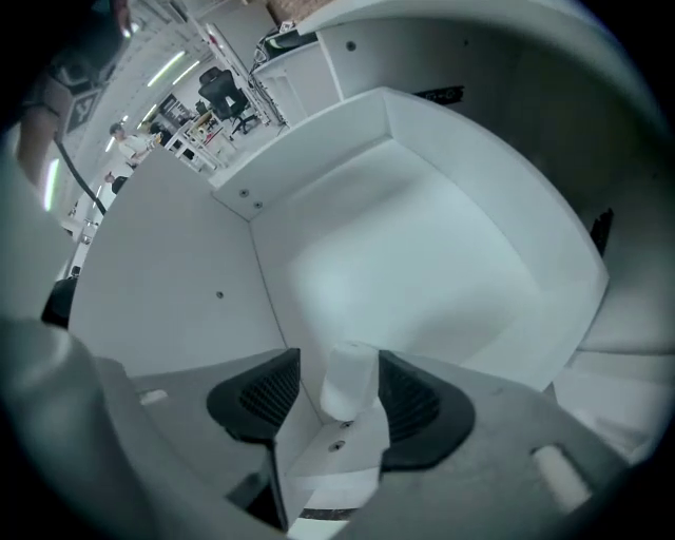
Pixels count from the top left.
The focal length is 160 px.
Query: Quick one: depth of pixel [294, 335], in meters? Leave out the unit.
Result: 0.174
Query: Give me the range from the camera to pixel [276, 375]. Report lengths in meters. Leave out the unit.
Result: 0.067
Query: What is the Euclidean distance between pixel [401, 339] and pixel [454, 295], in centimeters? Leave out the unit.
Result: 7.0
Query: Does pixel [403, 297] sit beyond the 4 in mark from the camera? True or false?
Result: true
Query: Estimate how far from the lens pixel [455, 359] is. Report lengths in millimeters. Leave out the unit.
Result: 127
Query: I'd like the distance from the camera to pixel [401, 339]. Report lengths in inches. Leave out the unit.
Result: 5.7
